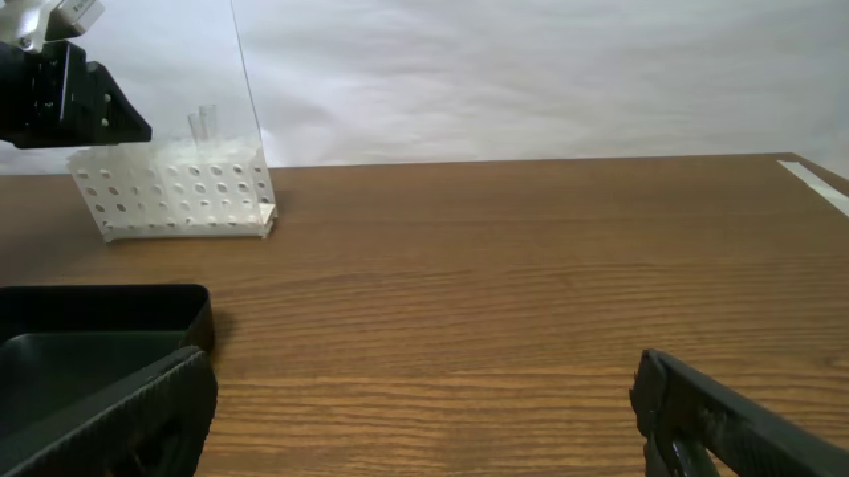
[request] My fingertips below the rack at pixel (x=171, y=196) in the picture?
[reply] yes
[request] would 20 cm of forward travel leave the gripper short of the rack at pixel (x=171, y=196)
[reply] yes
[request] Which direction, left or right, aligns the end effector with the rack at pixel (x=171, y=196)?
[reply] left
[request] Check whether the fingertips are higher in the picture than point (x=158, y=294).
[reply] no
